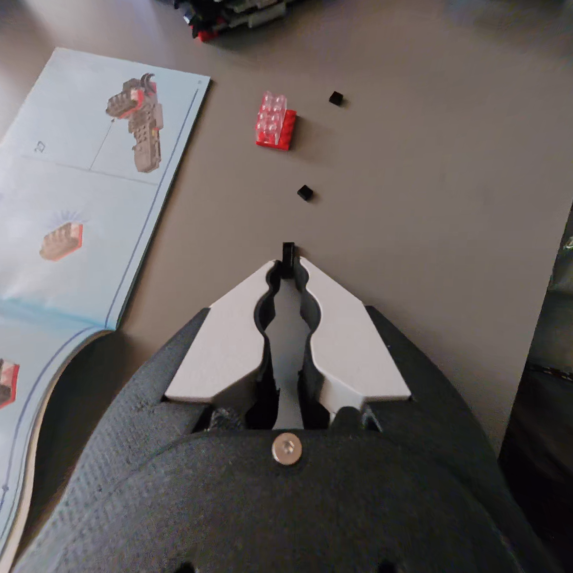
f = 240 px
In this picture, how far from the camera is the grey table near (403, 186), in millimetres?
It's roughly 169mm from the lens.

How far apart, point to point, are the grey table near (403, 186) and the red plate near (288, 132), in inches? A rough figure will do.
Straight line: 4in.

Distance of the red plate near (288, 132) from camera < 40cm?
yes

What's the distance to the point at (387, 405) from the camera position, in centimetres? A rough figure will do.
It's about 6cm away.

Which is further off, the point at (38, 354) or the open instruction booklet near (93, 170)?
The open instruction booklet near (93, 170), it's more distant.

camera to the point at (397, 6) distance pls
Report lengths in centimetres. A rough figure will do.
The point at (397, 6) sits about 21cm away.

